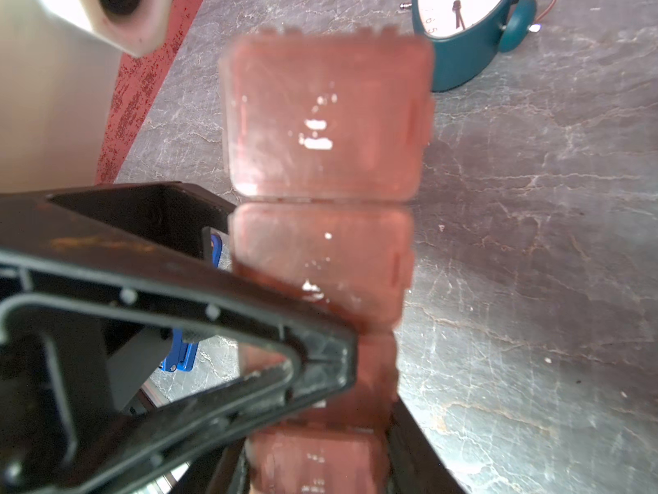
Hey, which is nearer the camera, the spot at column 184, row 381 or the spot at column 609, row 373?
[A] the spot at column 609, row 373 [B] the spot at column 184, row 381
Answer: [A] the spot at column 609, row 373
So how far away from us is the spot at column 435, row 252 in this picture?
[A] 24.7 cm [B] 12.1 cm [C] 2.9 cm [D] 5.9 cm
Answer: [A] 24.7 cm
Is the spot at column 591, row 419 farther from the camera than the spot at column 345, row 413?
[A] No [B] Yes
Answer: [B] Yes
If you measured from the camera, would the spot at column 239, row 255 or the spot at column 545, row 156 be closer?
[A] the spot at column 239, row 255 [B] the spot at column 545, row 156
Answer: [A] the spot at column 239, row 255
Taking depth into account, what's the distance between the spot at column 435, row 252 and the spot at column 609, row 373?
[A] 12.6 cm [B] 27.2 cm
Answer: [A] 12.6 cm
